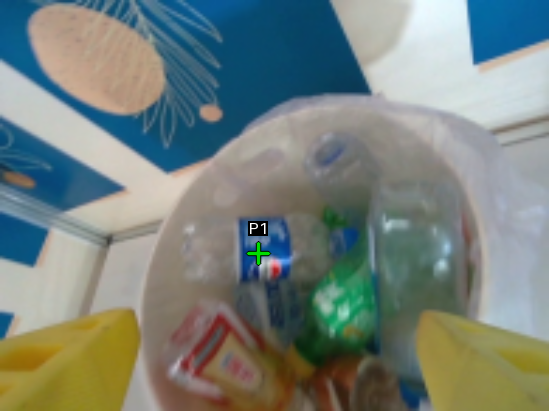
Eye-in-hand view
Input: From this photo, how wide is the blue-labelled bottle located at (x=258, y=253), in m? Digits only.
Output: 0.053
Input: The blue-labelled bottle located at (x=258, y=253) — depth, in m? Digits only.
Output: 0.270
